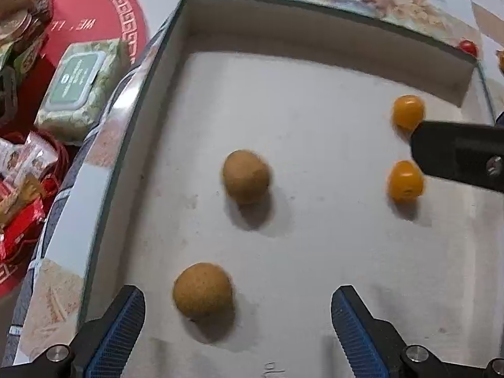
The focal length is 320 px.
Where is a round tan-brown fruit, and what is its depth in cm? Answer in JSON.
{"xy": [201, 292], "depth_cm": 12.5}
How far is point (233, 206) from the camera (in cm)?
15.9
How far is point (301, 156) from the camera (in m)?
0.167
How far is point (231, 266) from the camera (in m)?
0.151
